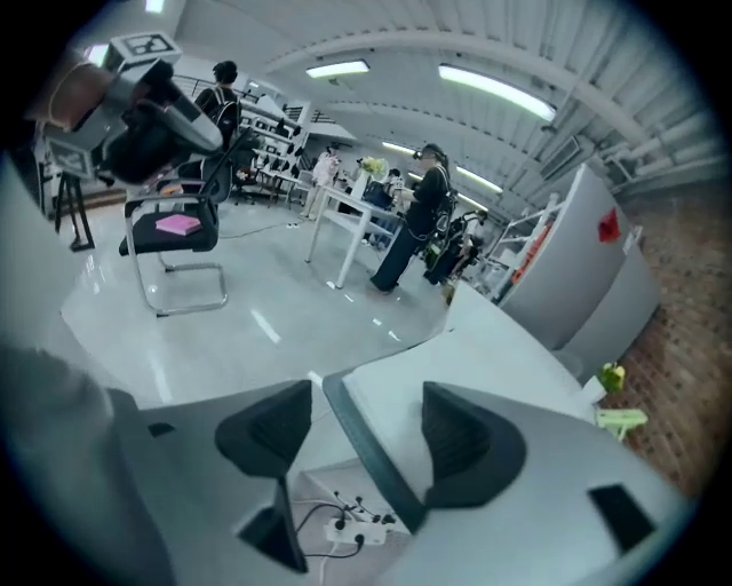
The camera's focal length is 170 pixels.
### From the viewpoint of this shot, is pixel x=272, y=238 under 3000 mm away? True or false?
true

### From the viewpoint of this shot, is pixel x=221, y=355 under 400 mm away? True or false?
false

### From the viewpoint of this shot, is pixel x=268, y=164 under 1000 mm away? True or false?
false

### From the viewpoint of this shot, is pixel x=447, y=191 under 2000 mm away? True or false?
true

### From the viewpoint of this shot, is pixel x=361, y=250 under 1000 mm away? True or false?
false

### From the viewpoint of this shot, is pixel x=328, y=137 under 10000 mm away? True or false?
true

